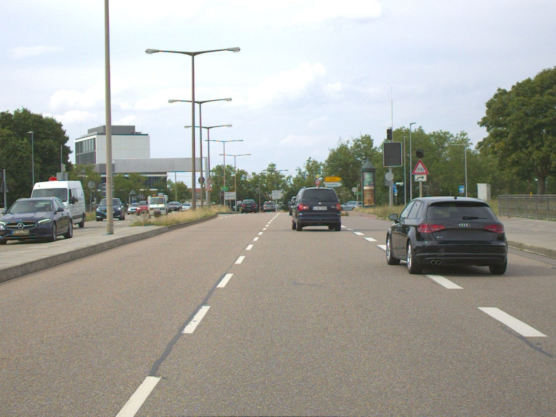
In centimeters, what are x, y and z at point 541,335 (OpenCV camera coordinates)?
(280, 134, 1269)

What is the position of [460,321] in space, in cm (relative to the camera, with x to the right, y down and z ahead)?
(214, 131, 1397)

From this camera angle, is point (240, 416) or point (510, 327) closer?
point (240, 416)

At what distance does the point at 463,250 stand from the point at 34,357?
1109 centimetres

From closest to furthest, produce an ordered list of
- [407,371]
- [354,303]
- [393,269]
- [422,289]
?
[407,371], [354,303], [422,289], [393,269]

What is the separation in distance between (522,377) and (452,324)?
3.92 meters

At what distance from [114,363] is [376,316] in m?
4.93

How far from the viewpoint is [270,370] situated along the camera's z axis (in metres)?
9.92

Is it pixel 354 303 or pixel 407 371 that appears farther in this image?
pixel 354 303

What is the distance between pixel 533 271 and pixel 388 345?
1160 cm

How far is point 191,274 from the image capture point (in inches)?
847

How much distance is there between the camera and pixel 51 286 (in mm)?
18510

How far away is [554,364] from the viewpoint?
409 inches

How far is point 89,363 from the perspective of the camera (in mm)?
10364

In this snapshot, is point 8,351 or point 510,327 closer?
point 8,351

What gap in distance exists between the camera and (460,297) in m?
17.1

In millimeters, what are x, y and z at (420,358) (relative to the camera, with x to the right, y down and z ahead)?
(1292, 1345, 10805)

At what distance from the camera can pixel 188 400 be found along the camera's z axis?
8.57 m

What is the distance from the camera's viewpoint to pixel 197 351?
36.6ft

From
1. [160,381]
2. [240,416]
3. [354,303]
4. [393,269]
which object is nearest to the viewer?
[240,416]

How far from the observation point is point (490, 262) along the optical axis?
20.4 metres

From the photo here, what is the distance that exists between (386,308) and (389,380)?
19.6 ft

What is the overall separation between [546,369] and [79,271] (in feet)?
43.4
